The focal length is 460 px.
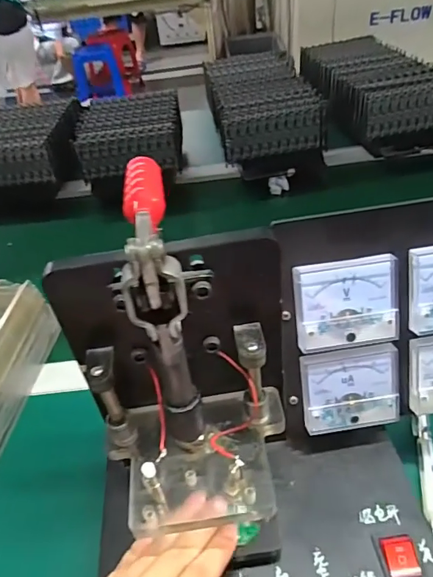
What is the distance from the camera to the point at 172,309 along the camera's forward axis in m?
0.21

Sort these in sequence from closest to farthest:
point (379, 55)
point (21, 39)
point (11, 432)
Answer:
point (11, 432) → point (379, 55) → point (21, 39)

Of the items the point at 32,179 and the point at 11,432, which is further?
the point at 32,179

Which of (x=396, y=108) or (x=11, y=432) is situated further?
(x=396, y=108)

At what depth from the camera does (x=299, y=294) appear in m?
0.29

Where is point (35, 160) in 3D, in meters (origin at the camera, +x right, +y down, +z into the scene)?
(-0.302, -0.213, 0.771)

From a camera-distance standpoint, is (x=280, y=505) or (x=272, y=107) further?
(x=272, y=107)

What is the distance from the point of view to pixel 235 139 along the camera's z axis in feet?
2.49

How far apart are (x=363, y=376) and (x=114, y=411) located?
170 millimetres

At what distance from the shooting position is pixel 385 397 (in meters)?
0.32

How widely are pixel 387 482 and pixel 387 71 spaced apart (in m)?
0.76

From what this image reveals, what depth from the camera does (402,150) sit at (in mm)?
780

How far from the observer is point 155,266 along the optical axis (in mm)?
192

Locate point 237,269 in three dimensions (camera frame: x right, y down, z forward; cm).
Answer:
(1.1, -1.0, 24.7)

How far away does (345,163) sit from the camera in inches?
30.53

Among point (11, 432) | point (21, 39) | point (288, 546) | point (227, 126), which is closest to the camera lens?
point (288, 546)

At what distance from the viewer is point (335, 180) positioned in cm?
77.3

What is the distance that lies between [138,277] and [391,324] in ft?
0.60

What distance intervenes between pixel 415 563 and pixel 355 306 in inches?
6.25

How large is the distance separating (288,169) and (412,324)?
0.49 meters

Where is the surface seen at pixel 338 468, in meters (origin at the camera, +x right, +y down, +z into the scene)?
(0.089, 0.131, 0.336)

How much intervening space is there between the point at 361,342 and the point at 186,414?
0.428ft

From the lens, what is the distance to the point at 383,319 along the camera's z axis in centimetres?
29.9
